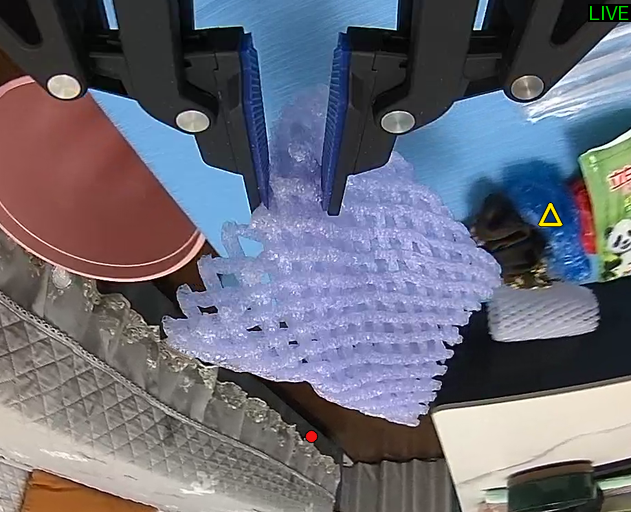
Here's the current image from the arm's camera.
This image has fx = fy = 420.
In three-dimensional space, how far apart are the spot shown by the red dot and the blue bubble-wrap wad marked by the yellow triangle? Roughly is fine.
Best guess: 134 centimetres.
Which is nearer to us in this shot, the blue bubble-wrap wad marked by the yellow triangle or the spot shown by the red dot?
The blue bubble-wrap wad marked by the yellow triangle is closer.
